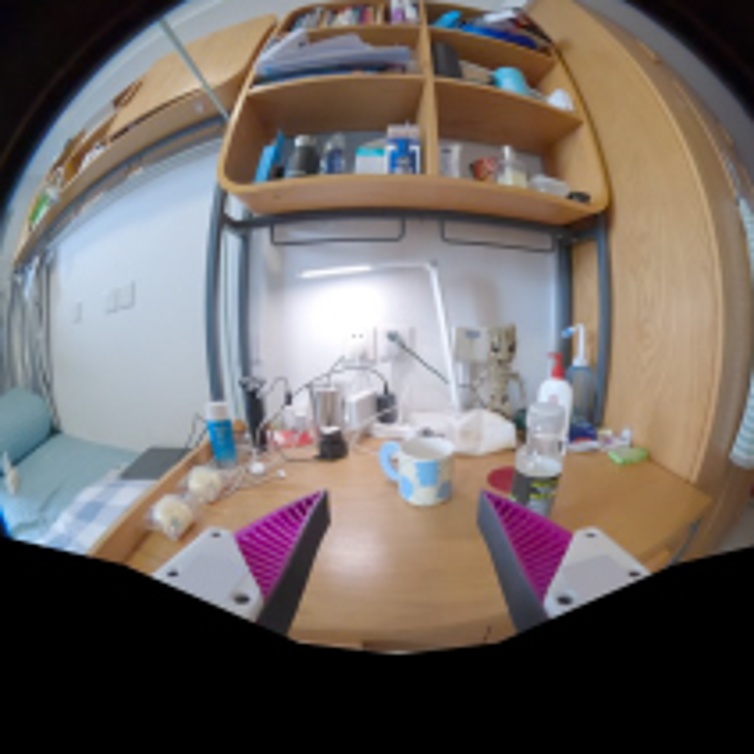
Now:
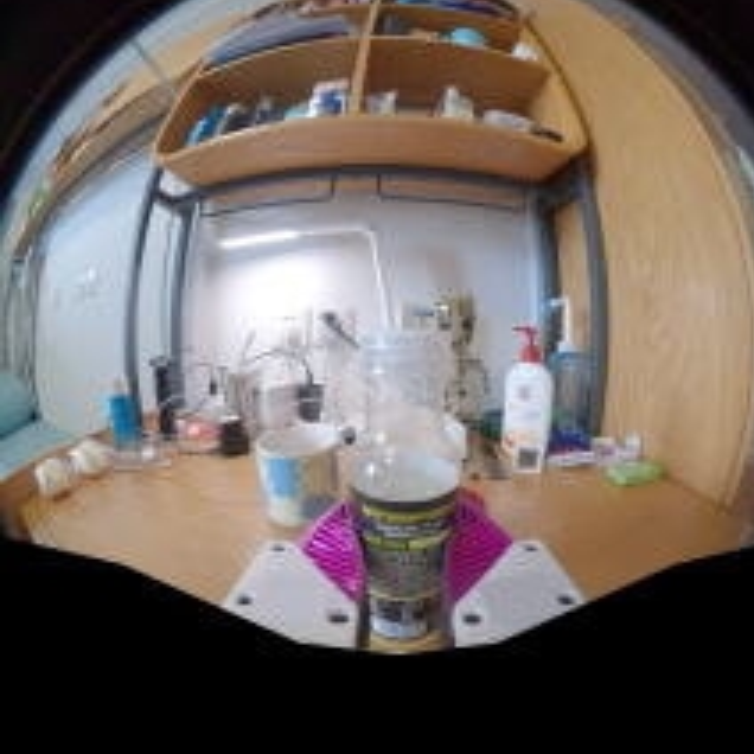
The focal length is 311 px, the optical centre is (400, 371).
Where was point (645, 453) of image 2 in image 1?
[634, 441]
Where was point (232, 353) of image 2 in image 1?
[303, 366]
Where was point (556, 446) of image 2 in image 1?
[573, 436]
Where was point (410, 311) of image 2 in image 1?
[462, 332]
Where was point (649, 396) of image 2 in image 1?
[638, 402]
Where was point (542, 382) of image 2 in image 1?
[565, 392]
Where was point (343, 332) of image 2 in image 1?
[407, 348]
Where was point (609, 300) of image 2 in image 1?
[613, 328]
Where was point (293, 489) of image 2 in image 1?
[434, 480]
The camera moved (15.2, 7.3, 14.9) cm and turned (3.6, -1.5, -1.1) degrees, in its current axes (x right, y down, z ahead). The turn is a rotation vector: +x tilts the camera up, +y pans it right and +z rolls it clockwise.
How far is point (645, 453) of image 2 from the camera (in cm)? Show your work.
In image 1: (634, 441)
Lens distortion: too large to triangulate
Depth by eye ≈ 35.6 cm
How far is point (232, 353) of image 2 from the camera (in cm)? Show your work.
In image 1: (303, 366)
Lens distortion: too large to triangulate
Depth by eye ≈ 63.5 cm
